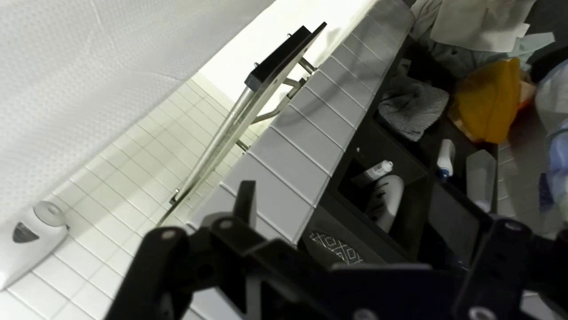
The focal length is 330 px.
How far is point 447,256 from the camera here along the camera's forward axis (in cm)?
77.3

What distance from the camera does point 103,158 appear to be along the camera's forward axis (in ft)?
3.90

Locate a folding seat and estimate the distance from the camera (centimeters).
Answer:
(248, 106), 77.5 centimeters

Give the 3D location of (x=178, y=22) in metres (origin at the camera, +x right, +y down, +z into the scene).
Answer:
(-0.199, -0.258, 0.611)

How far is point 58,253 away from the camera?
3.227 ft

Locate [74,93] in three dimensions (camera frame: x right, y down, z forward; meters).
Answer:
(-0.292, -0.093, 0.454)

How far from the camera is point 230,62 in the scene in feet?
5.01

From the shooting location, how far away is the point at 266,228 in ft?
1.53

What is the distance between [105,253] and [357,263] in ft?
2.75

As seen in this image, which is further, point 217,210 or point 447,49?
point 447,49

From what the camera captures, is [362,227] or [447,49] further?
[447,49]

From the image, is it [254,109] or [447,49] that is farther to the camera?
[447,49]

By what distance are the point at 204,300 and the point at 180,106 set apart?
49.36 inches

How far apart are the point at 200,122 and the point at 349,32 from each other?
864mm

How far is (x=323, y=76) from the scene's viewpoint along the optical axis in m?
0.71

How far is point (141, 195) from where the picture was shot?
1.19 metres

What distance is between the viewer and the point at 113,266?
1040 mm

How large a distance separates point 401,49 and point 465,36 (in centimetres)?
23.4
